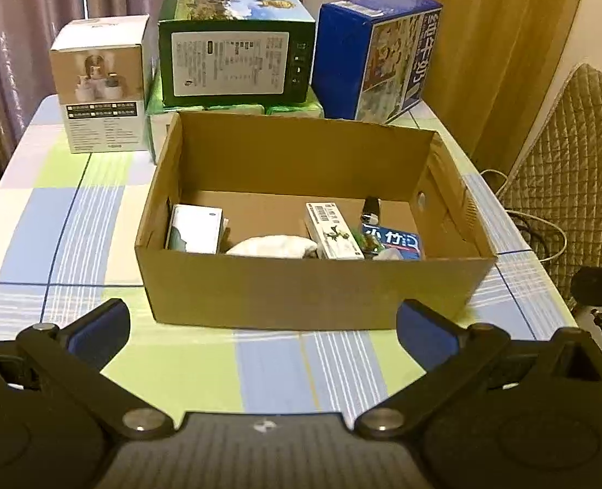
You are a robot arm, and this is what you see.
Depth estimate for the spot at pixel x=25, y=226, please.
46.4 centimetres.

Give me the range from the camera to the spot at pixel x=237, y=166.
52.5 centimetres.

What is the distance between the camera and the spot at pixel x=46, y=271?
43.1 centimetres.

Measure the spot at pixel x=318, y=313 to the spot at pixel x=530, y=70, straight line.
92.8 centimetres.

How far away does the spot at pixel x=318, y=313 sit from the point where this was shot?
41.0 centimetres.

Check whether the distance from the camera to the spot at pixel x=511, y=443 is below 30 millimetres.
No.

